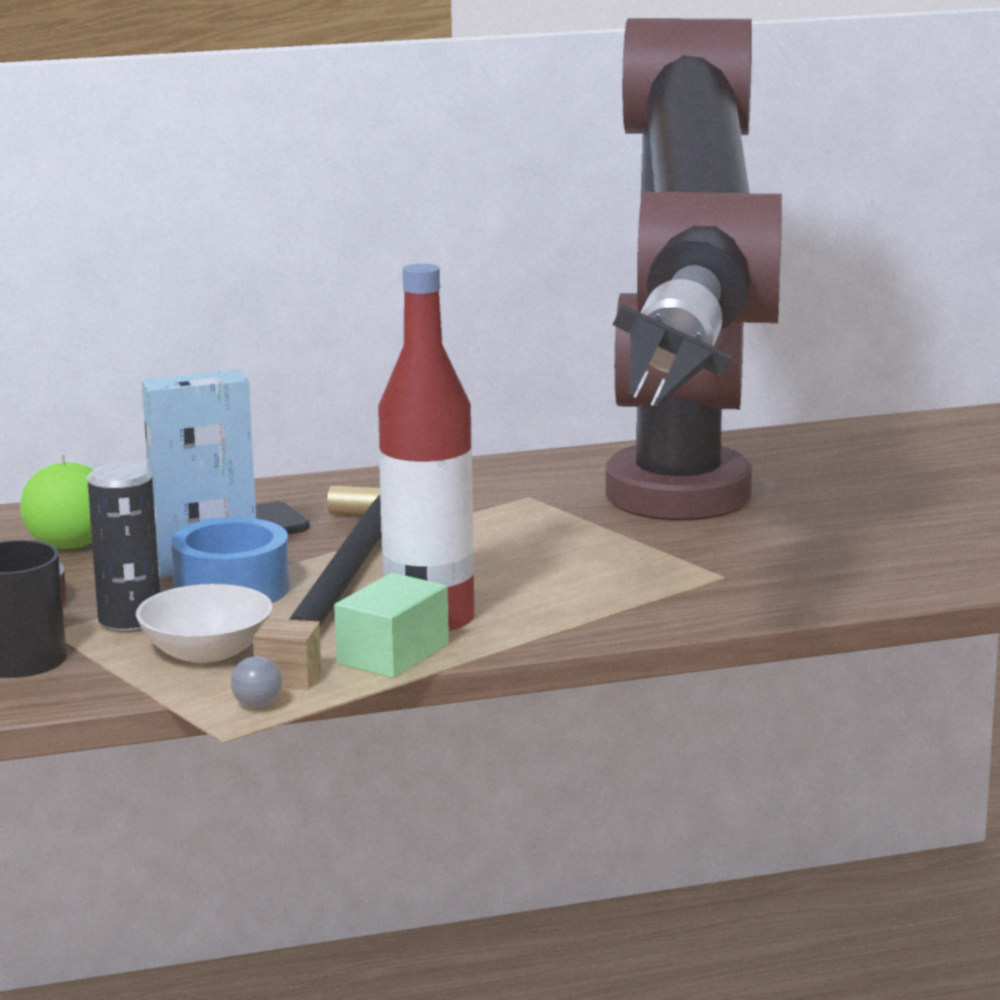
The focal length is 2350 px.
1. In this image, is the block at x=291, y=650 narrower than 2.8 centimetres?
No.
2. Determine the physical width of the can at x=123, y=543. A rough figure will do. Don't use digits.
Five centimetres.
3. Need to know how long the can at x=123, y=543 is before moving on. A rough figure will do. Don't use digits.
Fourteen centimetres.
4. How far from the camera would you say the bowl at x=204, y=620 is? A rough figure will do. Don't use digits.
One hundred ninety-five centimetres.
